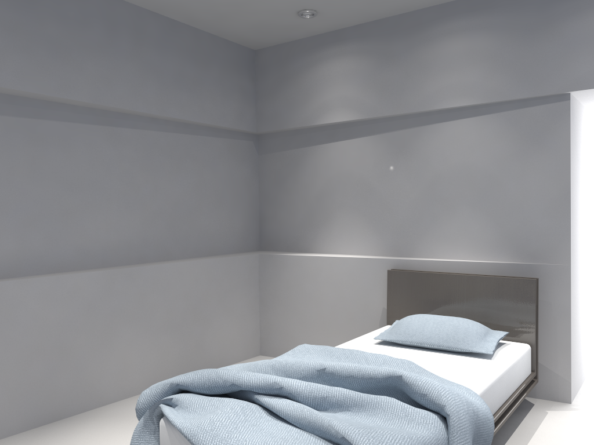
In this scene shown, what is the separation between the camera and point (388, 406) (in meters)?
2.03

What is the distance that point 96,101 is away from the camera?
338cm

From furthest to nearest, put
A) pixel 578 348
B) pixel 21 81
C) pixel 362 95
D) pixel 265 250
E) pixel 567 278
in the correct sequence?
pixel 265 250 > pixel 362 95 > pixel 578 348 > pixel 567 278 > pixel 21 81

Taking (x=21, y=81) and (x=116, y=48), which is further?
(x=116, y=48)

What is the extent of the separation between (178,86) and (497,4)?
235 cm

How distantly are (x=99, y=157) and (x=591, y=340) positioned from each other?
395cm

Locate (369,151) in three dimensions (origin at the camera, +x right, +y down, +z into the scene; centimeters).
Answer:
(59, -57, 415)

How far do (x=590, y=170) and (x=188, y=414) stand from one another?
3533mm

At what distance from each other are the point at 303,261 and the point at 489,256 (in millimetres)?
1469

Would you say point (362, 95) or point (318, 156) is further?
point (318, 156)

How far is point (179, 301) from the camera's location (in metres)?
3.88

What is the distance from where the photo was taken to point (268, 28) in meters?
4.15

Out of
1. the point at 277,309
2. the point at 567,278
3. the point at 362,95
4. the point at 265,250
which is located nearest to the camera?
the point at 567,278

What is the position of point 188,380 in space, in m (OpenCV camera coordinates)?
(-0.47, 0.69, 2.23)

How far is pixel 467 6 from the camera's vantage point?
11.8ft

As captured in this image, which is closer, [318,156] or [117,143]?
[117,143]

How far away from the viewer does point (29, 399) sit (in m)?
3.05

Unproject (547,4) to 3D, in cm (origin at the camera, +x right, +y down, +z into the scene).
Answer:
(161, -140, 330)

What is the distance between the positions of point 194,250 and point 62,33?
1851mm

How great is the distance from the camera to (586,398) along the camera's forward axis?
3404mm

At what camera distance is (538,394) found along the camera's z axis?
3.42 metres

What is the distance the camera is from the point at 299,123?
14.6 feet

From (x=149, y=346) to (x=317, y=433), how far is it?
7.01ft
